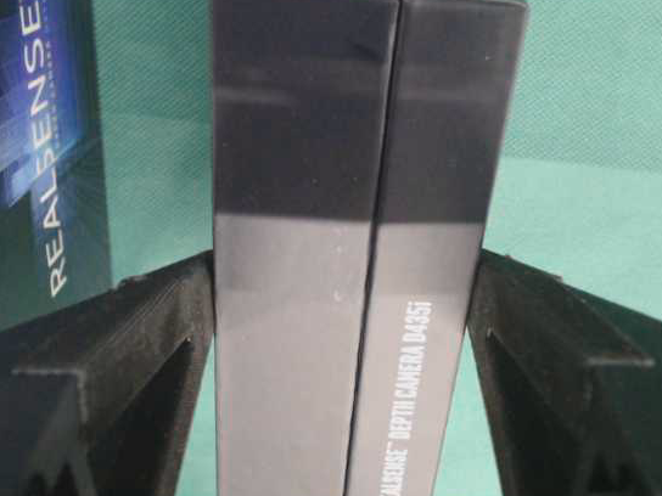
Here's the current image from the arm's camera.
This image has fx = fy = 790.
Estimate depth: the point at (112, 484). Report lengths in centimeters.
About 11.8 cm
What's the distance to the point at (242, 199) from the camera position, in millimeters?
About 132 mm
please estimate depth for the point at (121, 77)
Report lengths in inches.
About 9.9 in
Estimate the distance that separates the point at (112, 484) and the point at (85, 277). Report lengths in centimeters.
About 14.6 cm
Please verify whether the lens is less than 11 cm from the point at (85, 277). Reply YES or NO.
NO
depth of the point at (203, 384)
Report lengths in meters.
About 0.297 m
